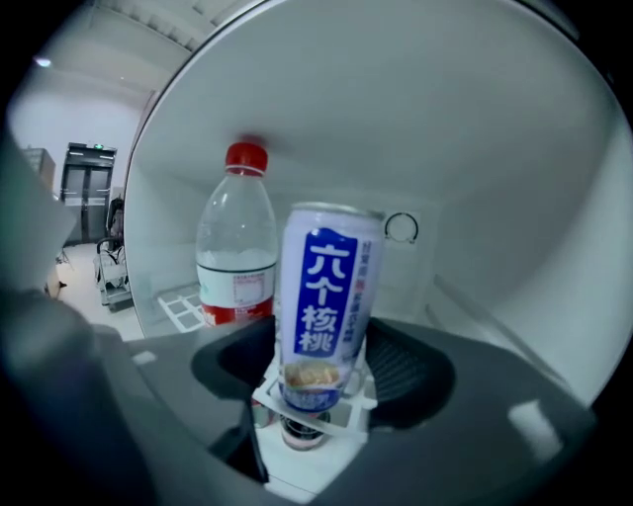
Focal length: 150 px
Estimate how far from the lens the spot at (378, 171) is. Answer in cm. Answer in JSON.
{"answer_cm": 12.3}
What's the depth of the spot at (212, 146) in this frame? Answer in cm. Answer in JSON.
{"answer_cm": 10.2}
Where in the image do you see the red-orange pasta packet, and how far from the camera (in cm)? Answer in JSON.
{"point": null, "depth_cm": null}
Find the blue-and-white can and give the pixel. Answer in JSON.
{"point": [323, 288]}
